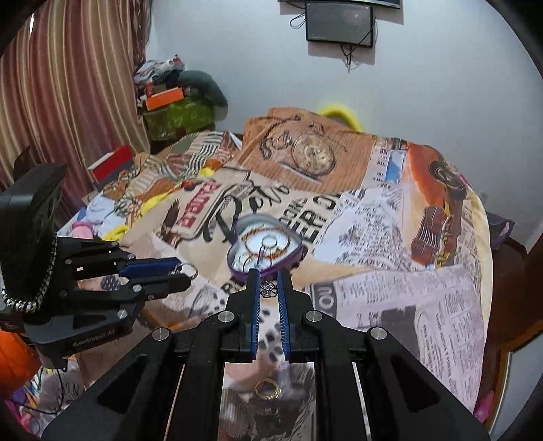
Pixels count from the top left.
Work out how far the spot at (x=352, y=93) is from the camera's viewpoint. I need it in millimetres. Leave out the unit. 1030
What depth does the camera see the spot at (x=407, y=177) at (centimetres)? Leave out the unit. 49.8
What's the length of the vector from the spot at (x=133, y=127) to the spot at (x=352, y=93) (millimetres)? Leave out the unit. 1662
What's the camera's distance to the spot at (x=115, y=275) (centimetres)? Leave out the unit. 27.8
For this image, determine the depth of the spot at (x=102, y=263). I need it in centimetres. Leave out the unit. 13.9
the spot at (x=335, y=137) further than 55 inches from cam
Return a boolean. false
